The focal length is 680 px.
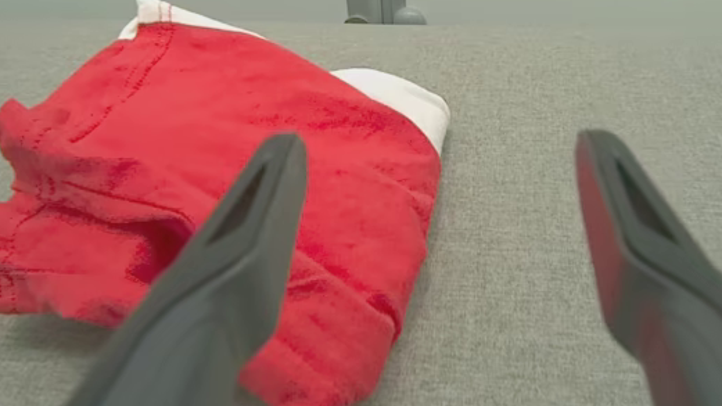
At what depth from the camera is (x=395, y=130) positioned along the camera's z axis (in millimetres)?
284

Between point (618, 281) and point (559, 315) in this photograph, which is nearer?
point (618, 281)

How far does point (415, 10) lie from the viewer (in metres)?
0.783

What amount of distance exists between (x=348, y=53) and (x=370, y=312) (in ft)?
0.795

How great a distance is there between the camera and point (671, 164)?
308mm

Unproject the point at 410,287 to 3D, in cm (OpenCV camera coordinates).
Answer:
(1.8, 3.0, 25.0)

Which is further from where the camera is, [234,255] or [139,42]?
[139,42]

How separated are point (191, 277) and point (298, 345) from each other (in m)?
0.136

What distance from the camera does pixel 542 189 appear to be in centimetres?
30.1

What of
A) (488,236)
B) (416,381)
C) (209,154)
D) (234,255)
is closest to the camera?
(234,255)

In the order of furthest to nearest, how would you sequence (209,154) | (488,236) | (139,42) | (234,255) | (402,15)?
(402,15) > (139,42) > (488,236) > (209,154) > (234,255)

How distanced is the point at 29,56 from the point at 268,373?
343 millimetres

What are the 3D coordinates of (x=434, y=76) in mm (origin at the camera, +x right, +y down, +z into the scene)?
(43, -72, 388)

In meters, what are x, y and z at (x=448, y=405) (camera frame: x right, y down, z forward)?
(0.029, 0.064, 0.228)

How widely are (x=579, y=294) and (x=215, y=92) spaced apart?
16.7cm

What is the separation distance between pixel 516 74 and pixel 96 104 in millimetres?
225

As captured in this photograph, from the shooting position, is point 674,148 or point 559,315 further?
point 674,148

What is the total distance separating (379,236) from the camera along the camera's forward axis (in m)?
0.248

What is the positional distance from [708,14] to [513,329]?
2.043ft

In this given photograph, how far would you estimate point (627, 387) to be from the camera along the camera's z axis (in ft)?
0.742

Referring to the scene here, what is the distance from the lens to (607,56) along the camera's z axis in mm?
403

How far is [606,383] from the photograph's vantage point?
0.228 meters

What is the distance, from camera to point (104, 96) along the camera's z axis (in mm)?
287
